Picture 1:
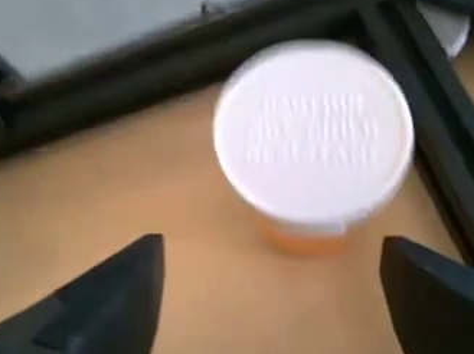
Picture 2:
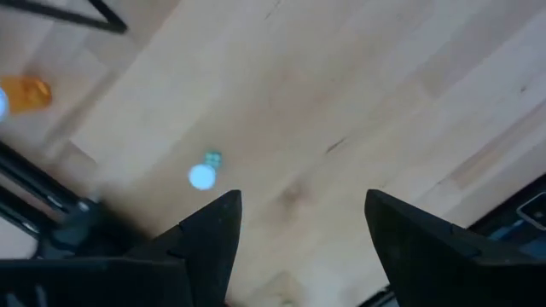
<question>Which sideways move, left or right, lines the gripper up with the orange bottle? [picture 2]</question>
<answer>left</answer>
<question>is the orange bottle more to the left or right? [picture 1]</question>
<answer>right</answer>
